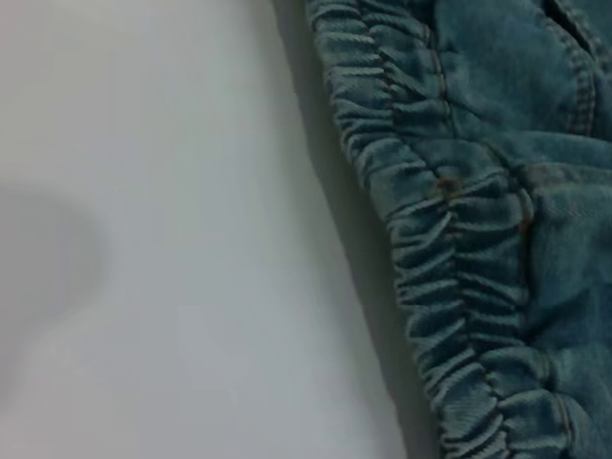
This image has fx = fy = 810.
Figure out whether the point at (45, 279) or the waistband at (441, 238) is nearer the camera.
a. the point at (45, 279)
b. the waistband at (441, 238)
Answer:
a
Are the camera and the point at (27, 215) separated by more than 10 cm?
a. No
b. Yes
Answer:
b
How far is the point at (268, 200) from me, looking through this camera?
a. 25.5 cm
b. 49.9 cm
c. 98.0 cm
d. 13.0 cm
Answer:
a
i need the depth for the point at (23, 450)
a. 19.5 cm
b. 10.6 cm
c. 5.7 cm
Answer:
a
